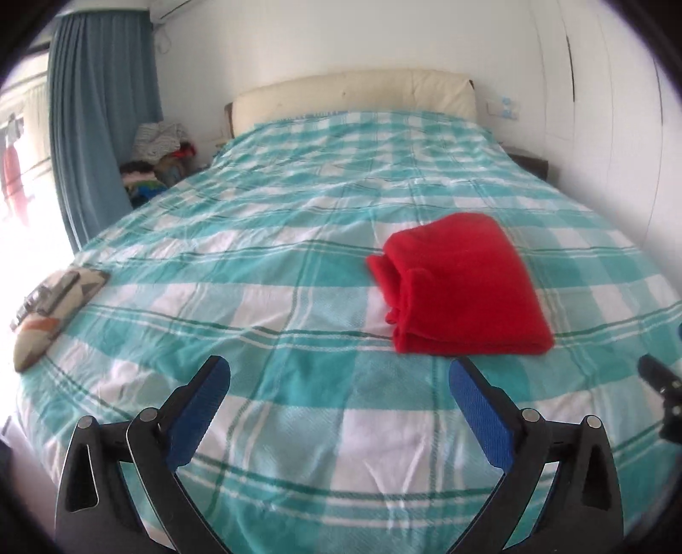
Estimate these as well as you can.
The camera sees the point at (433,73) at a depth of 1.157 meters.
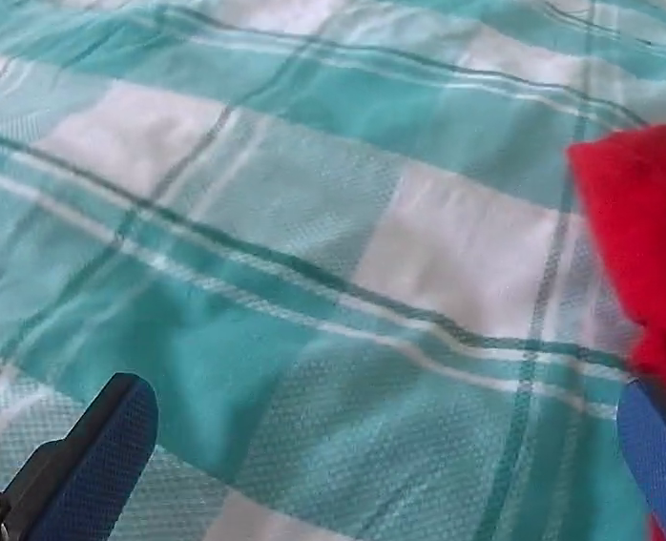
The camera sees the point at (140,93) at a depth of 0.301 meters.
